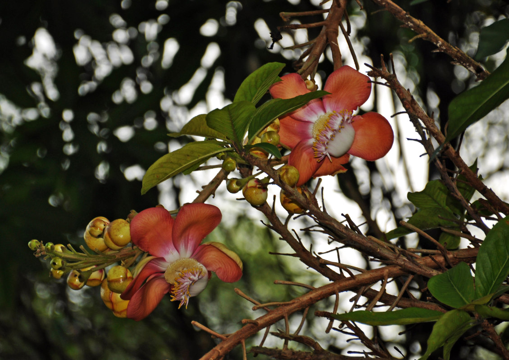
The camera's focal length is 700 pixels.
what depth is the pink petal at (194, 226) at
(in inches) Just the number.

21.5

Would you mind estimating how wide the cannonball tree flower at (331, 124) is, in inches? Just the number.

3.7

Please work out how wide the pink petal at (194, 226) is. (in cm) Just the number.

2.8

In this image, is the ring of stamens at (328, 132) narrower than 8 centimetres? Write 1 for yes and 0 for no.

1

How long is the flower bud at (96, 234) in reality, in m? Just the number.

0.027

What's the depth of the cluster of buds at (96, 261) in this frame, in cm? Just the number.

53.9

